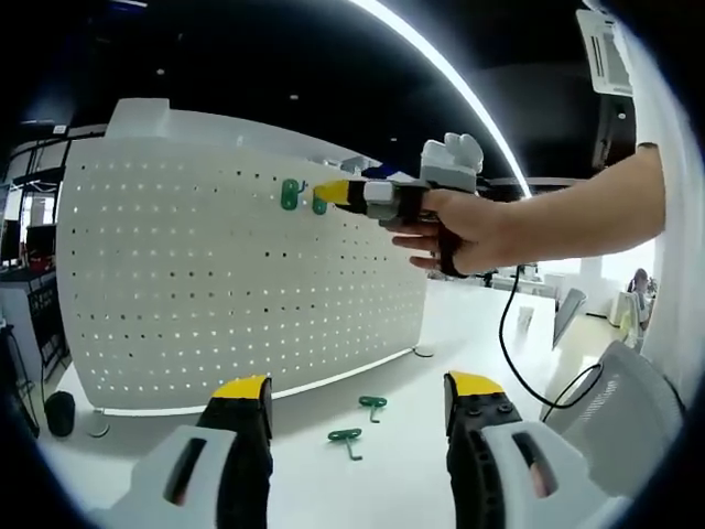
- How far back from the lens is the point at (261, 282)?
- Its depth is about 29.7cm.
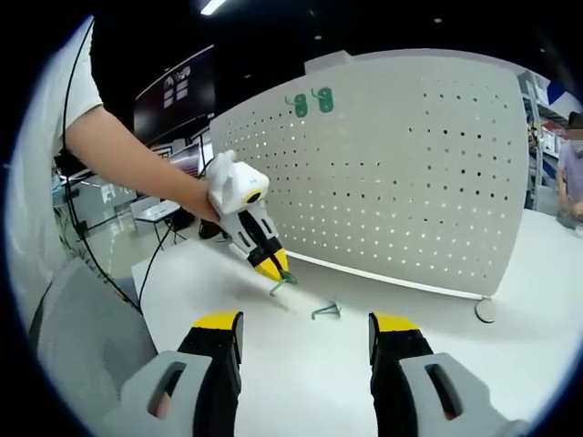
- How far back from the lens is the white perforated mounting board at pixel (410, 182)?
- Its depth is about 24.1cm.
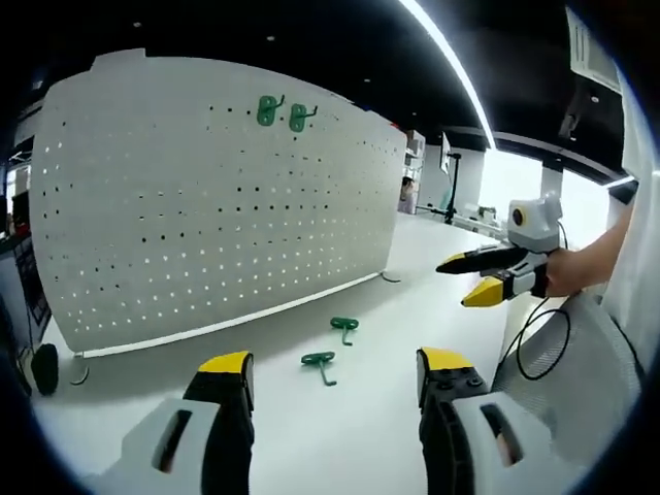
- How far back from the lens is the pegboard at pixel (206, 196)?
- Its depth is about 22.8cm.
